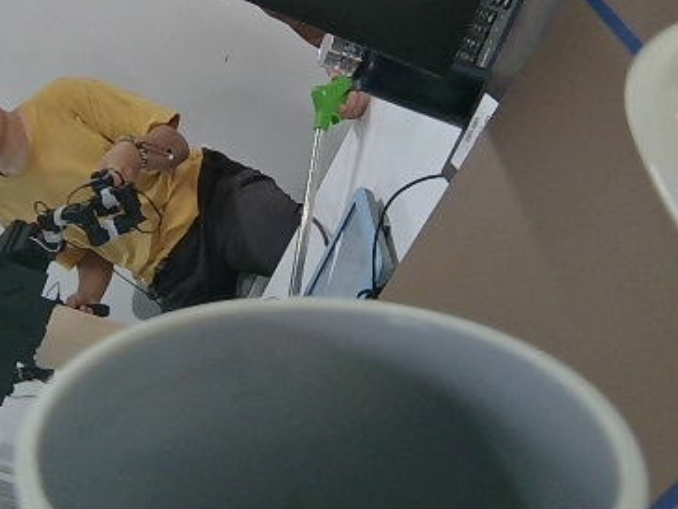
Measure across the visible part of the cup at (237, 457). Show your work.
Physical size ≈ 8.5 cm
Edges: (15, 457), (641, 457)
Size in the image = 641 - 15 = 626 px
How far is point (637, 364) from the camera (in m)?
0.476
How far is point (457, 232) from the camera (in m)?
0.754
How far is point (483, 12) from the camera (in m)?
1.054
